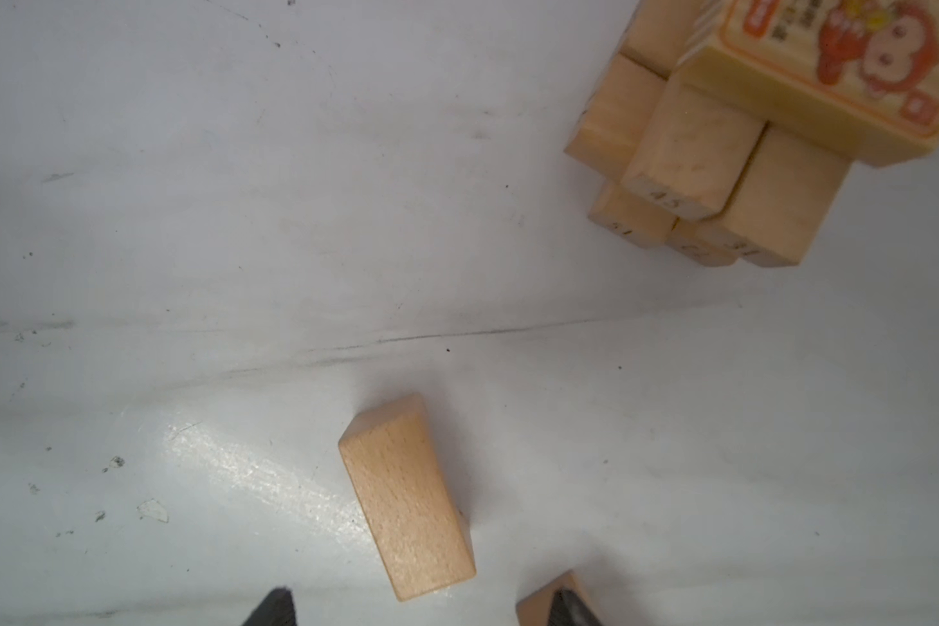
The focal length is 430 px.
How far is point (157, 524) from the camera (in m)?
0.18
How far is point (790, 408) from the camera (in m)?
0.17
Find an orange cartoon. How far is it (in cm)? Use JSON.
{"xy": [878, 36], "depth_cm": 9.6}
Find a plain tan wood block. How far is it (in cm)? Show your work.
Position in the image: (419, 526)
Edge pixels: (364, 513), (445, 485)
Span in the image = √((445 − 364)² + (513 − 485)²) = 86 px
Real span ≈ 2.9 cm
Depth = focal length × real span ÷ span in the image = 430 × 2.9 ÷ 86 = 14.5 cm
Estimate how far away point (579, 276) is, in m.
0.16
